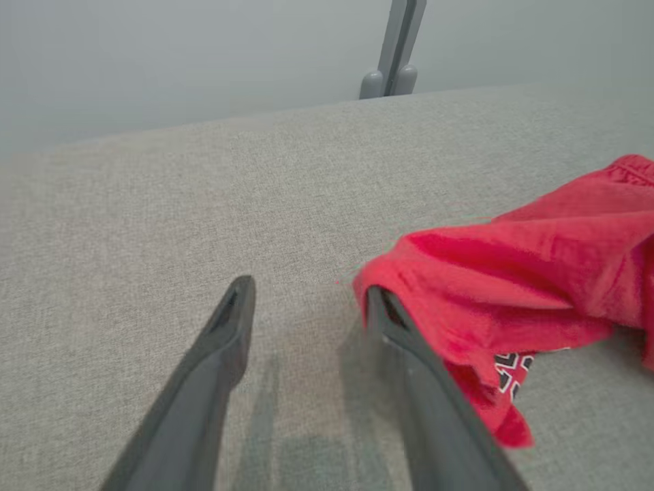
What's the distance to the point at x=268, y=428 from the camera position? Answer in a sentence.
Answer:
Measured from the camera, the point at x=268, y=428 is 6.2 inches away.
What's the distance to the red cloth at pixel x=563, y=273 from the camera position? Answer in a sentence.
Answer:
Measured from the camera, the red cloth at pixel x=563, y=273 is 6.1 inches away.
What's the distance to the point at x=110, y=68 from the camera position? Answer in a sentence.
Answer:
Measured from the camera, the point at x=110, y=68 is 18.2 inches away.
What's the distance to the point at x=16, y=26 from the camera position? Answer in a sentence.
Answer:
Measured from the camera, the point at x=16, y=26 is 15.3 inches away.
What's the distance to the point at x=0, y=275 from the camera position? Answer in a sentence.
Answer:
Measured from the camera, the point at x=0, y=275 is 7.8 inches away.
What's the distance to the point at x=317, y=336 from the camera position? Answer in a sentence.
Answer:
Measured from the camera, the point at x=317, y=336 is 7.3 inches away.
